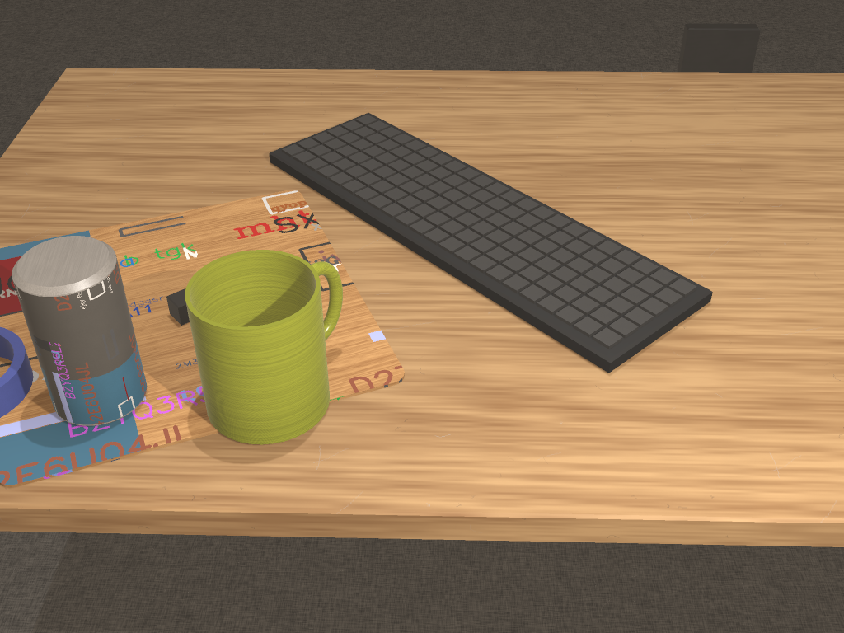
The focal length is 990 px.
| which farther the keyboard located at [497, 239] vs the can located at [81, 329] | the keyboard |
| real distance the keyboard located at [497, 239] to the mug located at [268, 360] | 29 centimeters |
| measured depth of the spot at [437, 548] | 179 centimeters |
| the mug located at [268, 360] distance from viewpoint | 64 centimeters |
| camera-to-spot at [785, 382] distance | 73 centimeters |
